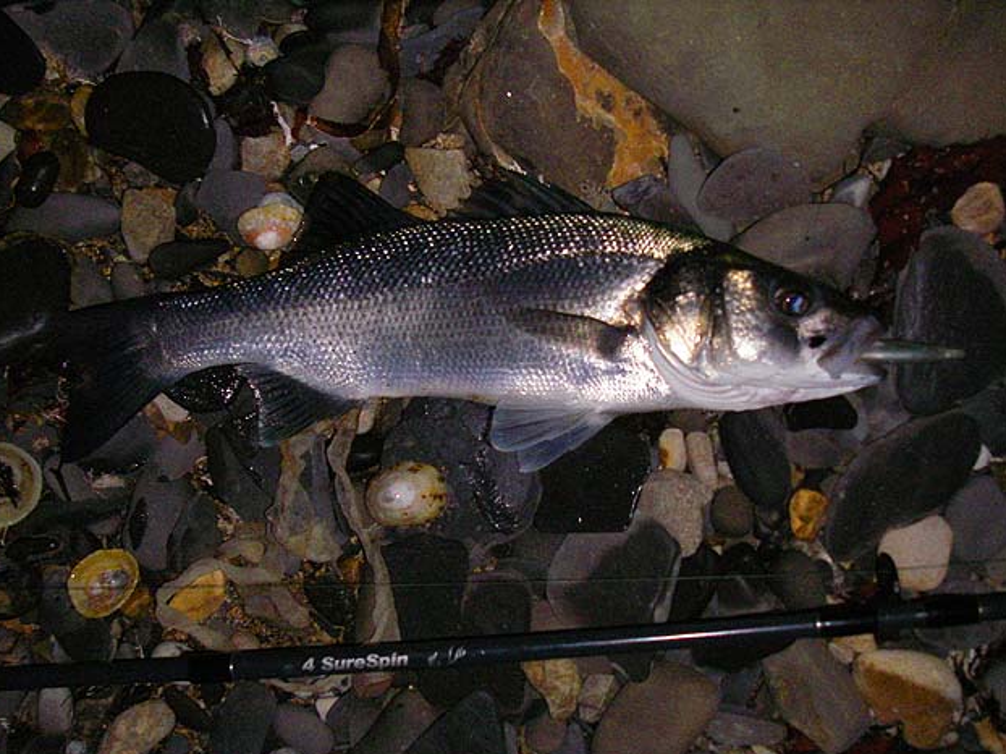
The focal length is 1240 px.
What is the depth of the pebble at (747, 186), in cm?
74.3
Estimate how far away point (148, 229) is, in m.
0.73
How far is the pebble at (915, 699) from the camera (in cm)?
68.4
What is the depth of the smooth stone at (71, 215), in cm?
73.2
